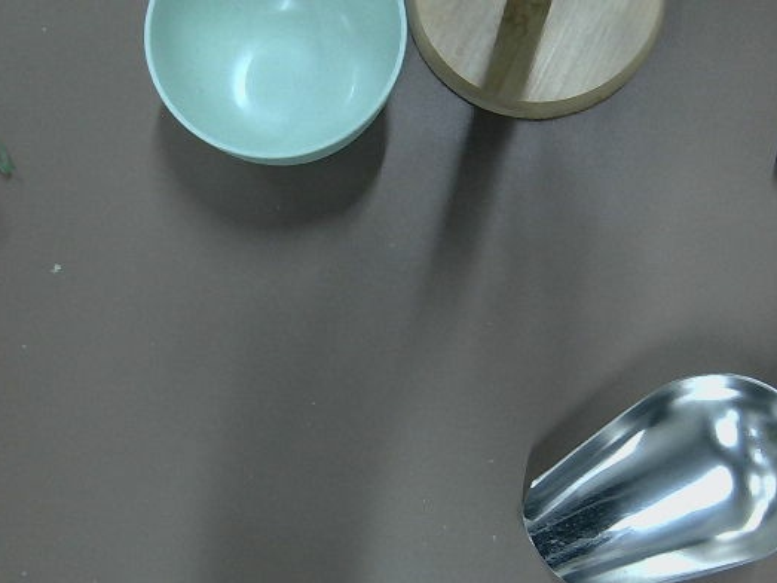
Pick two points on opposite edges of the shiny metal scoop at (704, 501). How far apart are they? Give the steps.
Actual size ≈ 10.1 cm
Edge pixels: (675, 381), (721, 569)
Size in the image = √((721 − 675)² + (569 − 381)²) = 194 px
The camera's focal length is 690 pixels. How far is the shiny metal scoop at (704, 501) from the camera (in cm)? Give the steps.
Depth = focal length × actual size ÷ size in the image = 690 × 10.1 ÷ 194 = 35.9 cm
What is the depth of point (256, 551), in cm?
38.6
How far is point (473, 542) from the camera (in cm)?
38.3
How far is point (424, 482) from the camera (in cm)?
38.6
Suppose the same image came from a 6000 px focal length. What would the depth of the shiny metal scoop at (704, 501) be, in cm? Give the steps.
Depth = focal length × actual size ÷ size in the image = 6000 × 10.1 ÷ 194 = 312.4 cm
